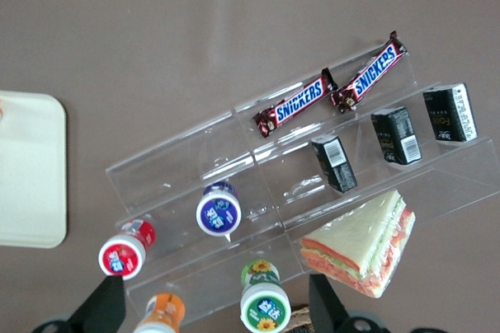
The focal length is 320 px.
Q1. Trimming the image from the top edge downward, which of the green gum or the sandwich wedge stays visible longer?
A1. the green gum

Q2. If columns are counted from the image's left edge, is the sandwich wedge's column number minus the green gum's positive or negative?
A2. positive

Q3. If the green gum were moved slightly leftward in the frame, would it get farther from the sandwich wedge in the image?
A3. yes

